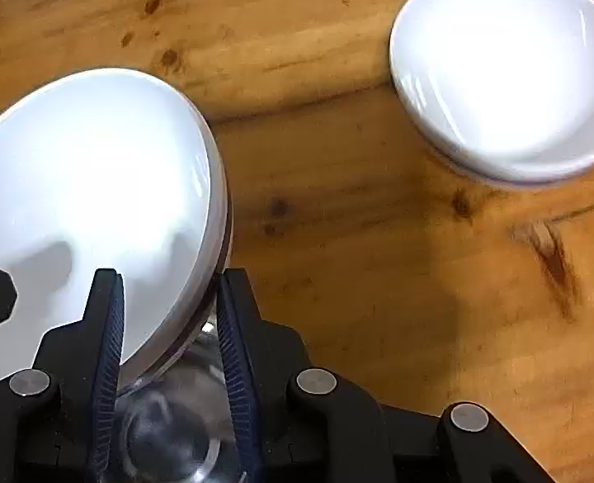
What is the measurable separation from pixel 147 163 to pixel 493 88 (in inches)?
6.50

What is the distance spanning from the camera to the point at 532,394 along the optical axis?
0.636ft

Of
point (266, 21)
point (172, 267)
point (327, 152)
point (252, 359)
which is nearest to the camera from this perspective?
point (252, 359)

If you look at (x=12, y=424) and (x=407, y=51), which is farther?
(x=407, y=51)

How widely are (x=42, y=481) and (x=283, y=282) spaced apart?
0.576 ft

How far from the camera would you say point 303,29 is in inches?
11.75

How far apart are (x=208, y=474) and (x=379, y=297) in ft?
0.347

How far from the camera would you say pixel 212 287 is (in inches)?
4.87

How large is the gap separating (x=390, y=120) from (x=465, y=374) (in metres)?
0.132

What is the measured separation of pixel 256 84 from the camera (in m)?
0.288

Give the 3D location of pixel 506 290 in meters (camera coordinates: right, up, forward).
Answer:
(0.094, -0.024, 0.214)

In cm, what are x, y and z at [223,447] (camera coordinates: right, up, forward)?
(-2.7, -9.0, 20.7)

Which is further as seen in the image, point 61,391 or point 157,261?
point 157,261

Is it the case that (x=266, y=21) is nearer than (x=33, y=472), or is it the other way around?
(x=33, y=472)

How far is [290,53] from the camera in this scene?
293 mm

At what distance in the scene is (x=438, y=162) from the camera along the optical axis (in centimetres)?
24.5

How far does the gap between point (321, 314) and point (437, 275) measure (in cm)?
5.5

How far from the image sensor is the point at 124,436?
215mm

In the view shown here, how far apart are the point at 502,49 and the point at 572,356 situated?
0.141 meters

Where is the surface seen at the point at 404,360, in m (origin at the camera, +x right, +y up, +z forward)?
(0.048, -0.051, 0.212)

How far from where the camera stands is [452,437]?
75 mm

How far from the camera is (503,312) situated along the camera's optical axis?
0.210 m

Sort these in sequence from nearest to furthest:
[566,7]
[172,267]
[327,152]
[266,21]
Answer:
[172,267]
[566,7]
[327,152]
[266,21]
